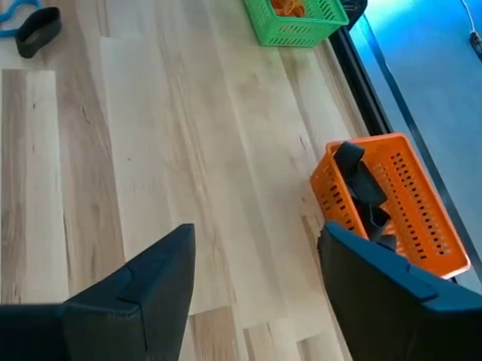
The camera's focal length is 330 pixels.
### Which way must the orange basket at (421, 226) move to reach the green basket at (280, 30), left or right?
left

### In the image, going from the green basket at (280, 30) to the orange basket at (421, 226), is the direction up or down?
down

